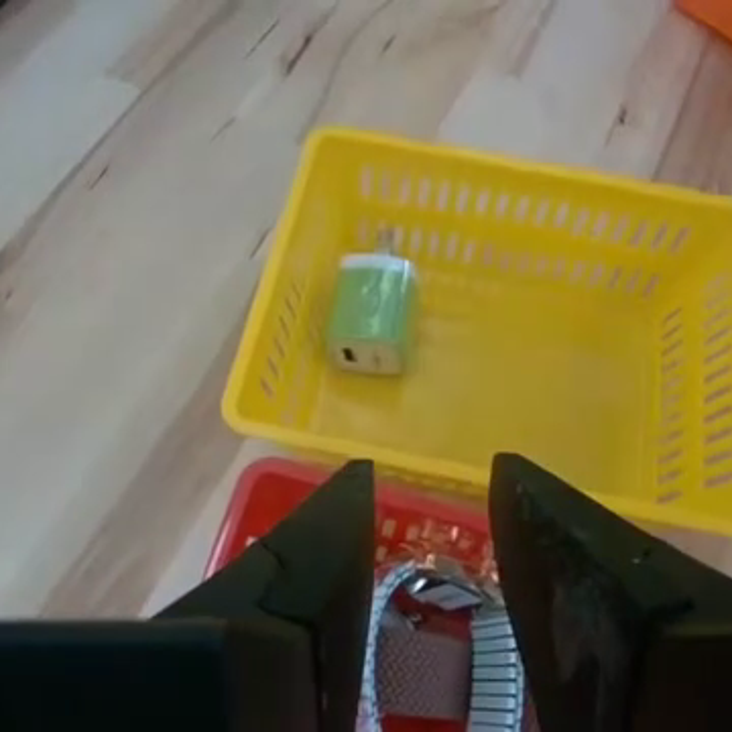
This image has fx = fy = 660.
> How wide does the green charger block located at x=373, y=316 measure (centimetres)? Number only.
2.7
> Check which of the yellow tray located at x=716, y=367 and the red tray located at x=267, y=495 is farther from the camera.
yellow tray
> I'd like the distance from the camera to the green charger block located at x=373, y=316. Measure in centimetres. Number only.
22.3
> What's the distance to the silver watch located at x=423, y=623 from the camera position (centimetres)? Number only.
19.7
